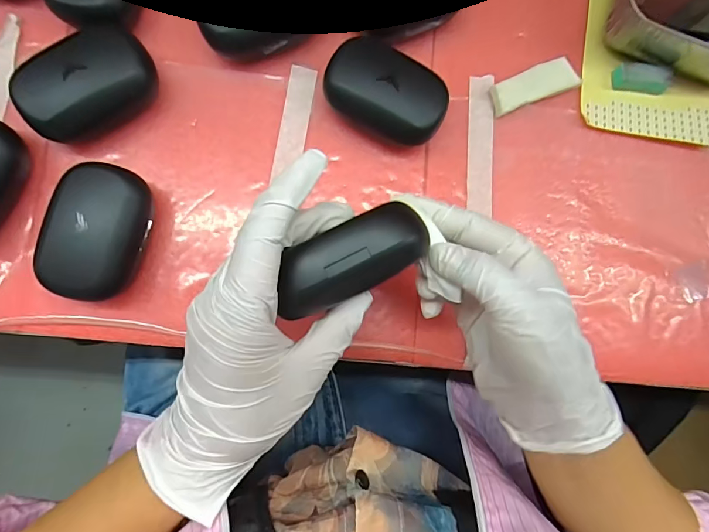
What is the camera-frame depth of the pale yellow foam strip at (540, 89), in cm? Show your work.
Edges: (491, 101), (574, 69)
True size across the view ≈ 6.8 cm
Size in pixels = √((574 - 491)² + (101 - 69)²) = 89 px
Focal length ≈ 400 px
Distance from the camera = focal length · true size / size in pixels = 400 · 6.8 / 89 = 30.6 cm
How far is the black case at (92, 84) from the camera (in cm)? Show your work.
Edges: (23, 119), (146, 50)
True size across the view ≈ 9.3 cm
Size in pixels = √((146 - 23)² + (119 - 50)²) = 141 px
Distance from the camera = focal length · true size / size in pixels = 400 · 9.3 / 141 = 26.4 cm
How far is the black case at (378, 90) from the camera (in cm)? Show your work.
Edges: (329, 60), (440, 125)
True size across the view ≈ 9.0 cm
Size in pixels = √((440 - 329)² + (125 - 60)²) = 129 px
Distance from the camera = focal length · true size / size in pixels = 400 · 9.0 / 129 = 27.9 cm
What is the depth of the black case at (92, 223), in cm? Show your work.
Edges: (115, 164), (70, 299)
True size across the view ≈ 9.1 cm
Size in pixels = √((115 - 70)² + (299 - 164)²) = 142 px
Distance from the camera = focal length · true size / size in pixels = 400 · 9.1 / 142 = 25.6 cm
